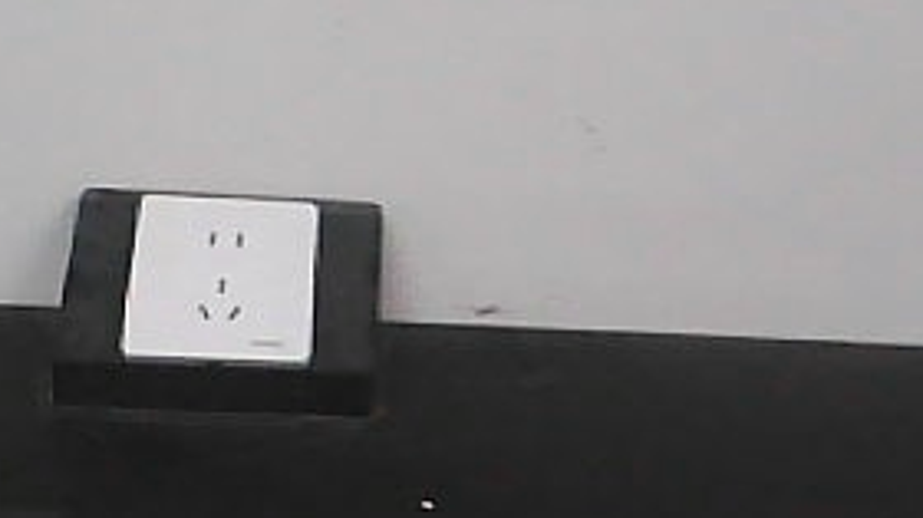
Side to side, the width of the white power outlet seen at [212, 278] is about 8 cm.
